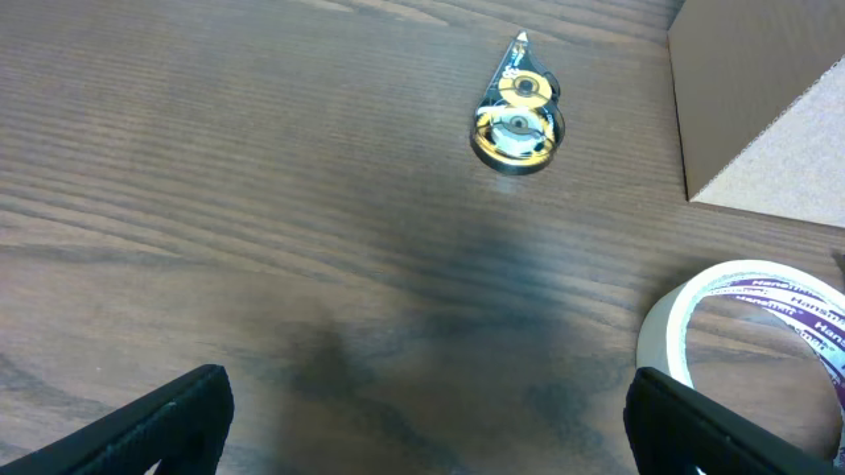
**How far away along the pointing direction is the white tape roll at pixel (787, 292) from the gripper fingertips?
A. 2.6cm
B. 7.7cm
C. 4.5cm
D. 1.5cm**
B.

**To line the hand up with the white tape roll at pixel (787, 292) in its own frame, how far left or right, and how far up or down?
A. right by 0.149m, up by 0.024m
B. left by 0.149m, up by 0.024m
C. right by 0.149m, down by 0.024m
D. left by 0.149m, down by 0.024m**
C.

